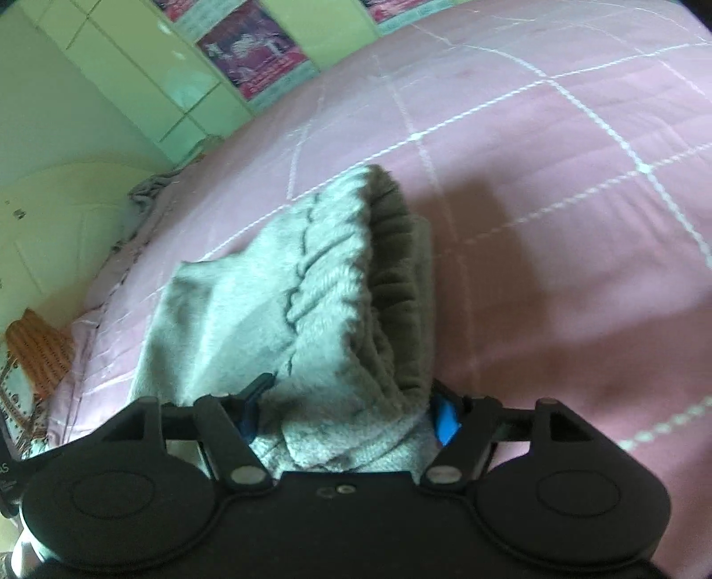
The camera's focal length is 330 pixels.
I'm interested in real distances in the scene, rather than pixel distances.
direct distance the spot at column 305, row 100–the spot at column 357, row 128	44.3 centimetres
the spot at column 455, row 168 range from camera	24.4 centimetres
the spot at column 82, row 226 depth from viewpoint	103.1 centimetres
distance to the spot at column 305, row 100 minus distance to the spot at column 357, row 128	32.0 centimetres
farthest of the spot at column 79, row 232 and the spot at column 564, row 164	the spot at column 79, row 232
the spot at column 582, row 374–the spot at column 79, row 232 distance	157.2 centimetres
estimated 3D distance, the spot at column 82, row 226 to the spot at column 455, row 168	147.9 centimetres
